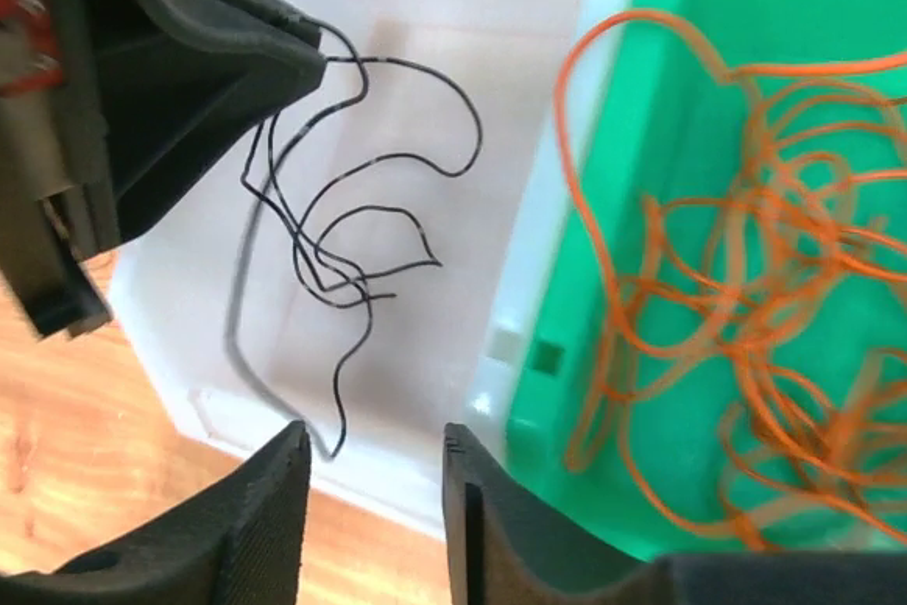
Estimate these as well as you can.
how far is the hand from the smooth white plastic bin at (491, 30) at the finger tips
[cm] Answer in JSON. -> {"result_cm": 16.6}
